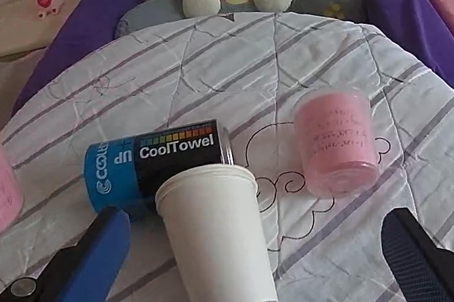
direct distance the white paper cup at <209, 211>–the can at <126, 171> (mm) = 74
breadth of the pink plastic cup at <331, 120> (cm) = 5.7
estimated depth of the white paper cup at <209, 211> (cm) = 22.5
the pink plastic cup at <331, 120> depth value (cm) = 26.7
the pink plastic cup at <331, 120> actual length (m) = 0.082
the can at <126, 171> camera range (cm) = 25.5
